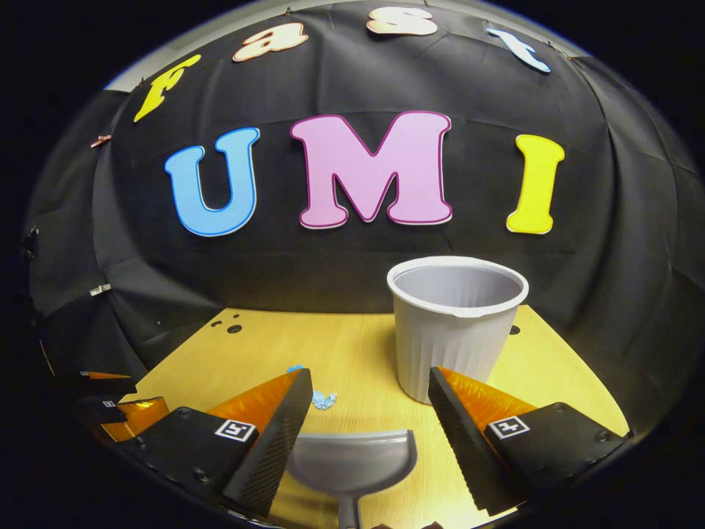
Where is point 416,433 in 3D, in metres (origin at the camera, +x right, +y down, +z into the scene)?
(0.097, 0.307, 0.273)

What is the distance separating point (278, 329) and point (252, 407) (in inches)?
23.75

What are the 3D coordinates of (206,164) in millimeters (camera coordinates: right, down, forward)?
(-419, -322, 519)

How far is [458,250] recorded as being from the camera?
55.6 cm

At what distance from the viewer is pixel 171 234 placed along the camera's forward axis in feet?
2.046

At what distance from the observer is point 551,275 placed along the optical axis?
528 millimetres

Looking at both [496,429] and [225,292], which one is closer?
[496,429]

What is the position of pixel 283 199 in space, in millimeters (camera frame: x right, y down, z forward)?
(-176, -188, 564)

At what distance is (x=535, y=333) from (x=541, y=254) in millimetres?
254

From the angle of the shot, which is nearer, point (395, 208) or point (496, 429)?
point (496, 429)

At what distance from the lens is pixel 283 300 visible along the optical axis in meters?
0.715

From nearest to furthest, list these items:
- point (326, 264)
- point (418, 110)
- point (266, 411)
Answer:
point (266, 411), point (418, 110), point (326, 264)

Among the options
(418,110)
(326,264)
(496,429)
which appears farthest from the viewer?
(326,264)

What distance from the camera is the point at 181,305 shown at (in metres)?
0.734

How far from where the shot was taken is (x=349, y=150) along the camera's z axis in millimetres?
489

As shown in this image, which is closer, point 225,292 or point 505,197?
point 505,197

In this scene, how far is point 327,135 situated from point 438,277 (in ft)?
1.448

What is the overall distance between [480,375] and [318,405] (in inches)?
11.26

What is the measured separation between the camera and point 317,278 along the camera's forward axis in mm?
659

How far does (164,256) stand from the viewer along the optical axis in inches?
26.23

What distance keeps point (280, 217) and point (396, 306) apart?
0.415 meters

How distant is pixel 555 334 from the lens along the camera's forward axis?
414mm

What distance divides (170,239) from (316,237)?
0.547m
